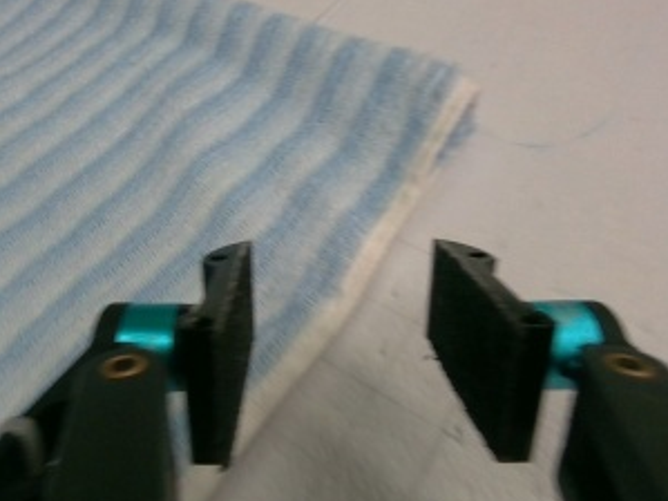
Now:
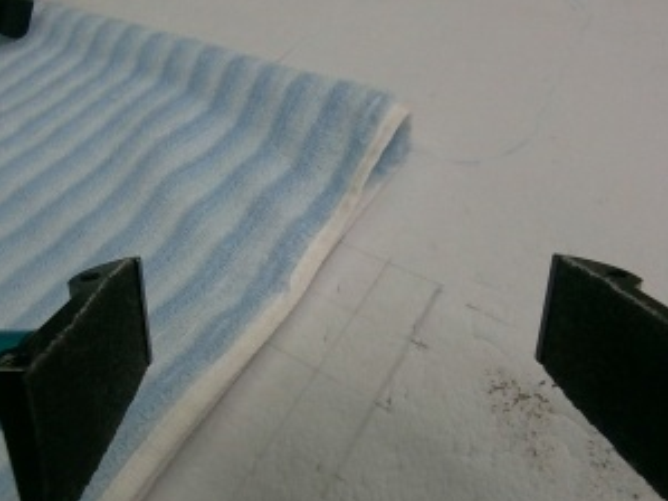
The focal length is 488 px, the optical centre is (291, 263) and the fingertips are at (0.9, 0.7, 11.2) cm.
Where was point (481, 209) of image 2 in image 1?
[555, 202]
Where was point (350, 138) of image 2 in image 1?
[408, 117]
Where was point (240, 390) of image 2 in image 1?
[290, 411]
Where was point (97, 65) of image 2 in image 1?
[111, 21]
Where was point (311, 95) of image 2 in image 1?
[362, 63]
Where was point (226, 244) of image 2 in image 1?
[268, 239]
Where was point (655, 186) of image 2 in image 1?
out of view
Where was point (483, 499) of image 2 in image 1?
out of view
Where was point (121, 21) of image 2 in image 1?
out of view
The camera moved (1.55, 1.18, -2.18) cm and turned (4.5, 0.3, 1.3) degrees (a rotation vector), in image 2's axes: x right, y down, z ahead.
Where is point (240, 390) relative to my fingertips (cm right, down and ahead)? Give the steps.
Same point in image 1: (290, 411)
Lens distortion: small
Without the rotation = (290, 411) rotated by (-4.5, -0.3, -1.3) degrees = (291, 454)
Disparity in y = 454 - 390 = 64 px
Pixels from centre = 454 - 263 = 191 px
Depth = (focal length * move down - pixels from centre * move ahead) / disparity = (488 * 1.18 - 191 * (-2.18)) / 64 = (575.84 - (-416.38)) / 64 = 992.22 / 64 = 15.5 cm
Right of the camera = (x - centre x) * depth / focal length = (240 - 291) * 15.5 / 488 = -1.6 cm
Down from the camera = (y - centre y) * depth / focal length = (390 - 263) * 15.5 / 488 = 4.0 cm
Offset = (right, down, depth) - fingertips = (-1.6, 4.0, 15.5) - (0.9, 0.7, 11.2) = (-2.5, 3.3, 4.3) cm
If I closed now, would that point be between the fingertips? no
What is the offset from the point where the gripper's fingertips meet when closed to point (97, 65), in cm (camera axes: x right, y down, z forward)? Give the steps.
Same point in image 1: (111, 21)
Lens distortion: small, but the parallax is too slight for a reliable depth
Depth ≈ 27.3 cm
Right of the camera = (x - centre x) * depth / focal length = (97 - 291) * 27.3 / 488 = -10.9 cm
Down from the camera = (y - centre y) * depth / focal length = (65 - 263) * 27.3 / 488 = -11.1 cm
Offset = (right, down, depth) - fingertips = (-10.9, -11.1, 27.3) - (0.9, 0.7, 11.2) = (-11.8, -11.8, 16.1) cm
If I closed now, would that point be between the fingertips? no
